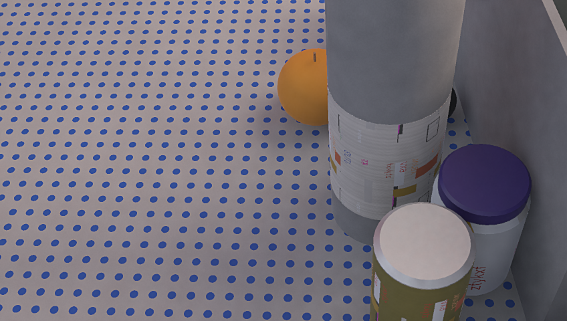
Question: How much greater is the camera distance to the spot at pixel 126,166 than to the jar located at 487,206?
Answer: 191 millimetres.

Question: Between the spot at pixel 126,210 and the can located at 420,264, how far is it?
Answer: 298 millimetres.

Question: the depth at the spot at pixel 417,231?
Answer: 487 millimetres.

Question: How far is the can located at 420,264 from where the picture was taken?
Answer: 471 millimetres.

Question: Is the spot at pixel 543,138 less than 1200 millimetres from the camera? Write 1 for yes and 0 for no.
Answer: 1

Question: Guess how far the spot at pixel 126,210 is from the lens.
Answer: 664 millimetres.

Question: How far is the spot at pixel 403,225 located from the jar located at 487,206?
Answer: 61 millimetres.

